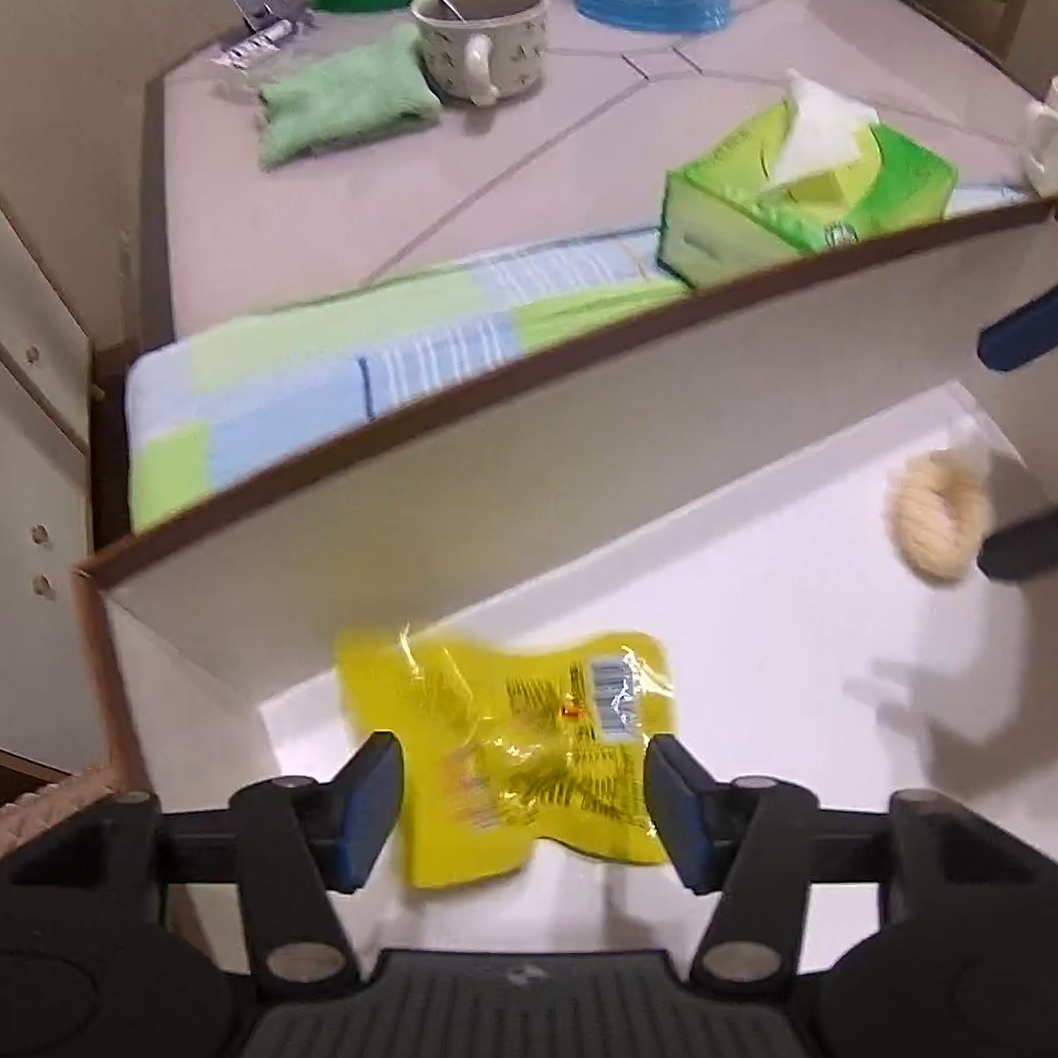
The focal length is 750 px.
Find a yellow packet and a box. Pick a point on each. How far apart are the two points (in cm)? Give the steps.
Yellow packet: pixel (518, 746), depth ≈ 22.9 cm
Box: pixel (685, 471), depth ≈ 25.1 cm
Offset across the image ≈ 10.6 cm
Depth offset = 25.1 − 22.9 = 2.2 cm
Total distance = √(offset across the image² + depth offset²) = √(10.6² + 2.2²) = 10.8 cm
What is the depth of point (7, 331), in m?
0.87
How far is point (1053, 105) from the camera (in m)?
0.32
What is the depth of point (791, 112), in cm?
27.5
